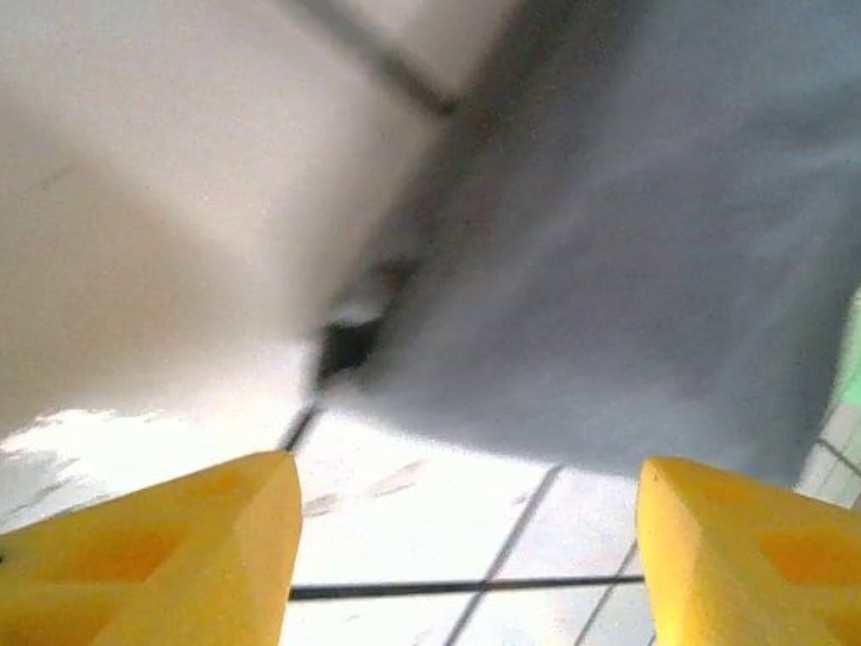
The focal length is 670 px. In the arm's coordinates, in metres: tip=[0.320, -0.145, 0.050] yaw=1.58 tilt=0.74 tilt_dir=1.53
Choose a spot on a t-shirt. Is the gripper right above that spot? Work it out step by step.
T-shirt: at (716, 207)
Spot straight below the gripper: (321, 360)
Offset right in the image: about 0.098 m
Offset up in the image: about 0.006 m
Image right, in the arm's axes = (cos(yaw), sin(yaw)) = (cos(1.58), sin(1.58)) = (-0.009, 1.000)
Image up, in the arm's axes = (-sin(yaw), cos(yaw)) = (-1.000, -0.009)
Move = offset right * image right + offset up * image up = 0.098 * (-0.009, 1.000) + 0.006 * (-1.000, -0.009) = (-0.007, 0.098) m
Goal = tip + move = (0.320, -0.145) + (-0.007, 0.098) = (0.313, -0.047) m
Distance to move = sqrt((-0.007)^2 + 0.098^2) = 0.098 m
Lined up (within 0.02 m)? 0.098 >= 0.02, so no
